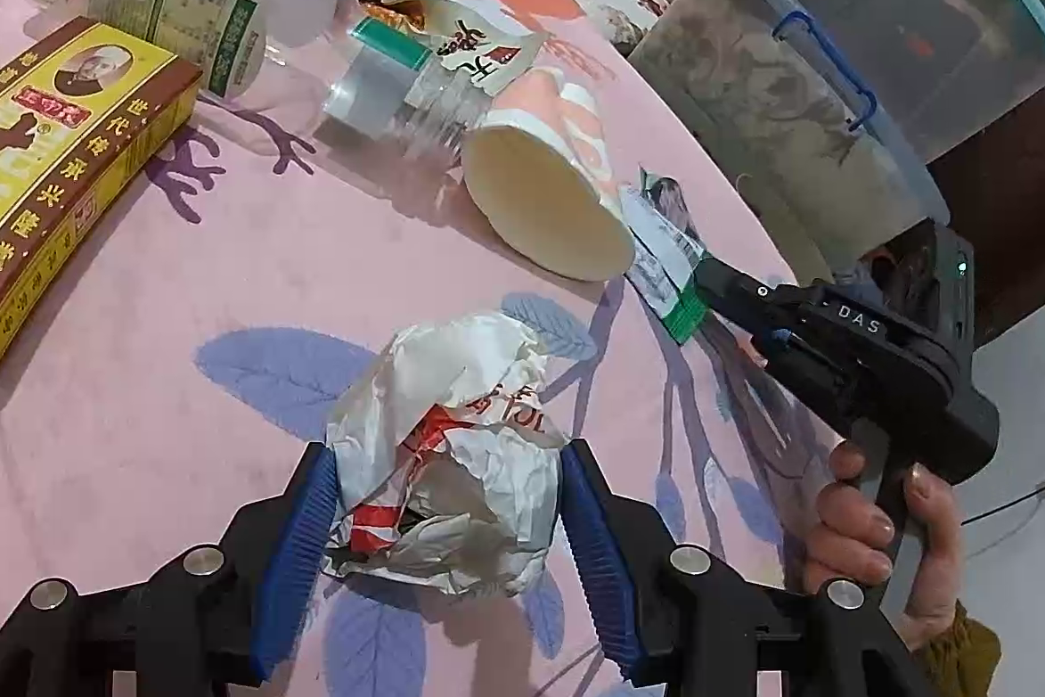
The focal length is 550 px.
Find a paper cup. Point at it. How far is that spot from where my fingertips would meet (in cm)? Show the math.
Where the fingertips would meet: at (448, 470), depth ≈ 13.1 cm
Paper cup: at (540, 176), depth ≈ 19.4 cm
Forward = object depth - fingertip depth = 19.4 - 13.1 = 6.3 cm
Right of the fingertips ≈ 3.4 cm
Down from the fingertips ≈ -9.0 cm
Straight-line distance = √(forward² + right² + down²) = √(6.3² + 3.4² + (-9.0)²) = 11.5 cm
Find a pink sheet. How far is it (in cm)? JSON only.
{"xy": [159, 397], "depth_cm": 12.5}
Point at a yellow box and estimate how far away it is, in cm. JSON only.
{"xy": [15, 136], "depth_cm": 10.7}
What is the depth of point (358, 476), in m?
0.109
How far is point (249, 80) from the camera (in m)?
0.165
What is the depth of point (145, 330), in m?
0.131
